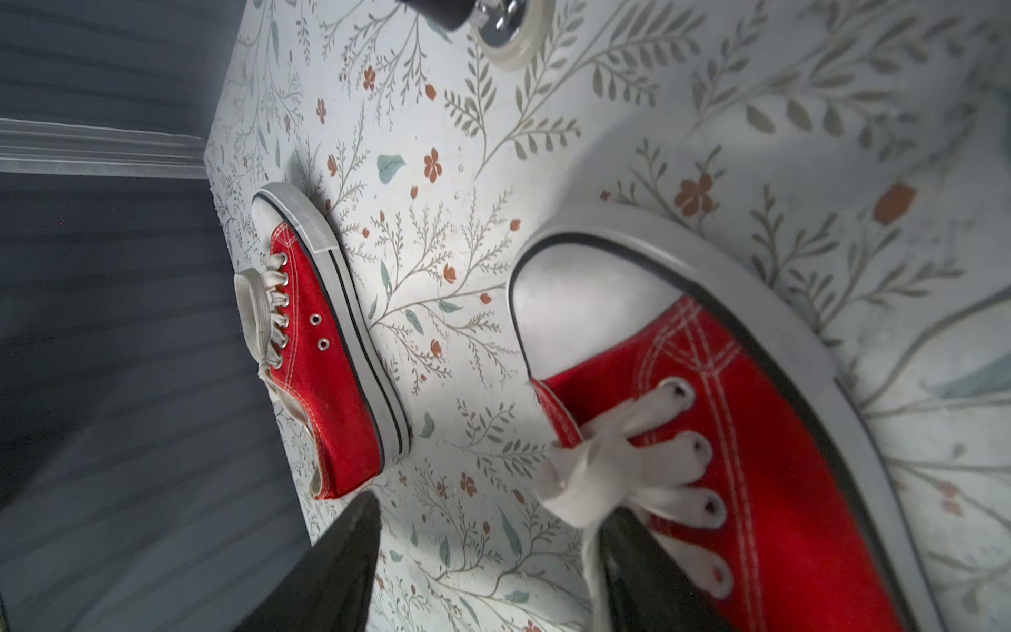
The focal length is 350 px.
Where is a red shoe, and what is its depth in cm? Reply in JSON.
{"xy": [303, 323], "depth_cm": 26.7}
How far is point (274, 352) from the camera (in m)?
0.264
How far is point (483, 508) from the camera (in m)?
0.243
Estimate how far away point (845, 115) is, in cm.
9.7
